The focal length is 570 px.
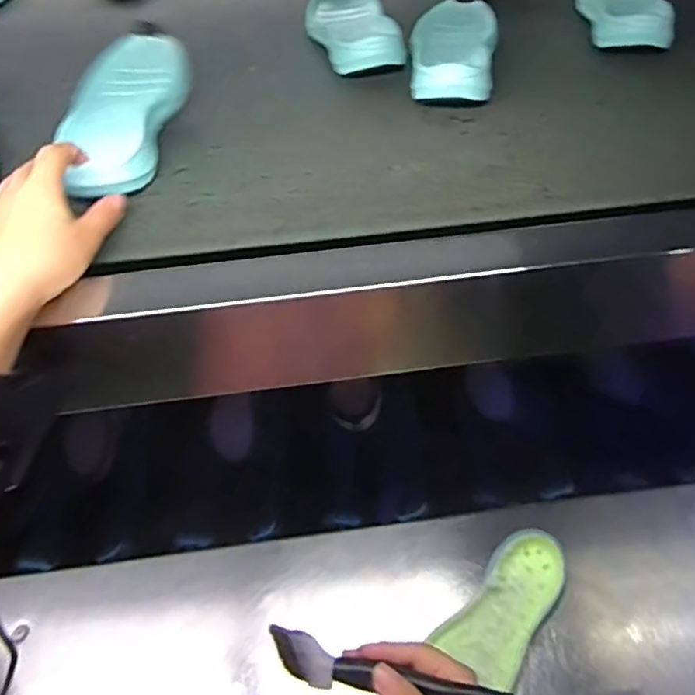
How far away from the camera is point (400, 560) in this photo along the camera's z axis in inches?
26.49

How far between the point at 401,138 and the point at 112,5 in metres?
0.52

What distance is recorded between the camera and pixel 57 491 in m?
0.81

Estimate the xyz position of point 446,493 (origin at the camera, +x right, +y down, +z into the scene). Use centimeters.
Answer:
(13.7, 19.7, 78.9)

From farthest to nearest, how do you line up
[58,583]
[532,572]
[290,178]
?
1. [58,583]
2. [532,572]
3. [290,178]

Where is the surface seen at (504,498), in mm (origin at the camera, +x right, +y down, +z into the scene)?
(212, 200, 771)

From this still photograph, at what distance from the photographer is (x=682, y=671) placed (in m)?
0.59

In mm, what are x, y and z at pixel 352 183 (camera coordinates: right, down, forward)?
(4, -129, 439)

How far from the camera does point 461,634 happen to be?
1.989 feet

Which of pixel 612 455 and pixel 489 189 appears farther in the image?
pixel 612 455

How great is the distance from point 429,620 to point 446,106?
523mm

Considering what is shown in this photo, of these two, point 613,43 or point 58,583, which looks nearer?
point 613,43

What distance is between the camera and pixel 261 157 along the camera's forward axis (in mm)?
480

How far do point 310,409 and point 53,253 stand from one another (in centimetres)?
49.3

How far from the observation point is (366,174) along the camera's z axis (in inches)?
17.50

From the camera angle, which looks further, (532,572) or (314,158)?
(532,572)

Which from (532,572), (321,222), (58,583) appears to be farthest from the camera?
(58,583)

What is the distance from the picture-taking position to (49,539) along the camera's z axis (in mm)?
801

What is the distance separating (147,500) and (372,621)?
369 mm

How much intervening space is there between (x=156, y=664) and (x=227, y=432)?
0.929ft

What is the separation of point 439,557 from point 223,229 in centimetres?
45.4

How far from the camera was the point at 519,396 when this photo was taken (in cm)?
77.4

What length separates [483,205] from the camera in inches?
16.23
